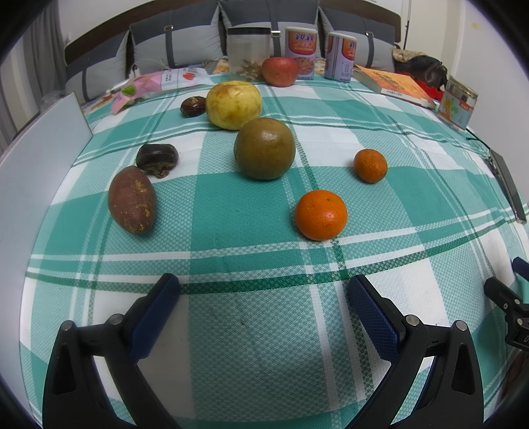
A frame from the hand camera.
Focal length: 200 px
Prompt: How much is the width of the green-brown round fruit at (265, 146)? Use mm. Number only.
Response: 45

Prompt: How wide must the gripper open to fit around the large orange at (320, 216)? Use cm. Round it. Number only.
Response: 3

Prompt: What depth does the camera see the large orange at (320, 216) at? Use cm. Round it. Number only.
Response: 11

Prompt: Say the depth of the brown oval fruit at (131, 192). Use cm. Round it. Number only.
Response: 11

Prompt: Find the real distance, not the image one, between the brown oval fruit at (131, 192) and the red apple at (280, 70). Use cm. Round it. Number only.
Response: 31

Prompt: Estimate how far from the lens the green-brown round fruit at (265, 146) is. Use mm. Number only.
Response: 133

